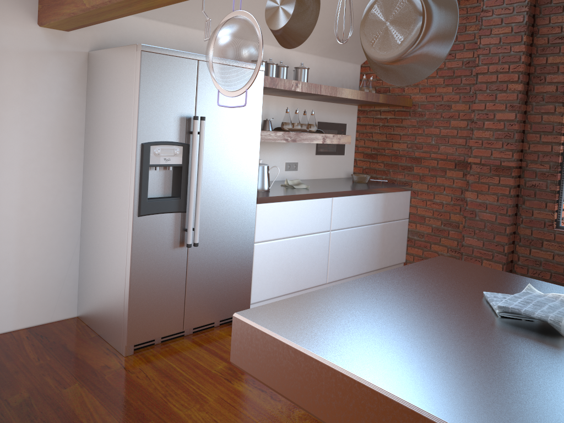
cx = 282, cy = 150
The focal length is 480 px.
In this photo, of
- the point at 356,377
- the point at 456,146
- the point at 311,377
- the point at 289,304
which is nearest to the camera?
the point at 356,377

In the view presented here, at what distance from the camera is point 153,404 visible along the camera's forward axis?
2.32 metres

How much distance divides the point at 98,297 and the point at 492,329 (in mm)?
2516

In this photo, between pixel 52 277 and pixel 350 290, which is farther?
pixel 52 277

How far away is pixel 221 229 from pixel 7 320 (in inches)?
55.3

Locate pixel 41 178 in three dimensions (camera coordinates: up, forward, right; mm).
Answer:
(-177, 3040, -1508)

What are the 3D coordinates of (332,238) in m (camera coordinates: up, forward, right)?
(-0.71, 3.94, 0.41)

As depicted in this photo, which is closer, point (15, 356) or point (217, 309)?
point (15, 356)

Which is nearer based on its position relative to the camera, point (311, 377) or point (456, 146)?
point (311, 377)

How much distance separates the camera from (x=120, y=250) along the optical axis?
2.81m

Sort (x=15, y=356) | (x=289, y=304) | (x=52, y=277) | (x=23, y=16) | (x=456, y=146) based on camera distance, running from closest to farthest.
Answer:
1. (x=289, y=304)
2. (x=15, y=356)
3. (x=23, y=16)
4. (x=52, y=277)
5. (x=456, y=146)

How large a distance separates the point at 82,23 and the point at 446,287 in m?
2.37

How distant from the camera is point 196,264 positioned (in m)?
3.03

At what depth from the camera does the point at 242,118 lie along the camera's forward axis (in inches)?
125

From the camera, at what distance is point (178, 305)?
2.96 metres

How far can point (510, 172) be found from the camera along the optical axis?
392cm

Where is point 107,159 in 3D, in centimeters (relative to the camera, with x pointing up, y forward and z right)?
(-5, 294, -106)

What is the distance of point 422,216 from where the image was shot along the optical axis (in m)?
4.63

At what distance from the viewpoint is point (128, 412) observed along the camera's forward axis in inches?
88.5

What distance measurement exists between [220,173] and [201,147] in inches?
10.3

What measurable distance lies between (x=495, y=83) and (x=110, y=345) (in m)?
3.46

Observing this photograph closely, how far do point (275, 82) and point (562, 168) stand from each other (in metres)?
2.38

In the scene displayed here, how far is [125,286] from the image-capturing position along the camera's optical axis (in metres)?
2.76
